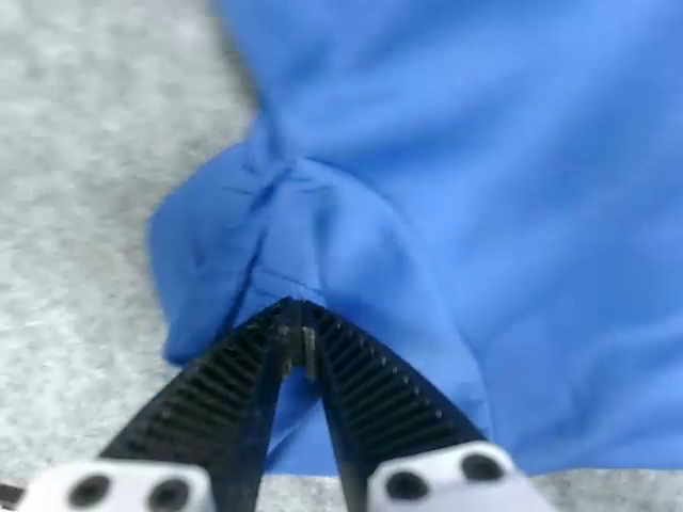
Input: I want to know how far the point at (197, 444) is from the camera. Reply in plain English.
Output: Depth: 8.5 cm.
Input: Could you check if the point at (83, 485) is closer to the camera than 9 cm?
Output: yes
Input: What depth does the camera see the point at (497, 116) at? Reply in plain English.
Output: Close to 11.1 cm.
Input: The point at (645, 90) is how far from the camera? Reply in plain English.
Output: Close to 10.5 cm.
Input: Can you estimate how far the point at (497, 116) is from the point at (274, 336)? Reply in plain English.
Output: Around 7.3 cm.
Input: Tell me how far into the scene the point at (199, 37) sits, measured from the camera. Reply in plain English.
Output: Around 10.7 cm.
Input: If you measured straight from the point at (83, 485) to the point at (197, 444) with a ruler, what would you get? Reply in plain English.
Output: Roughly 1.8 cm in a straight line.
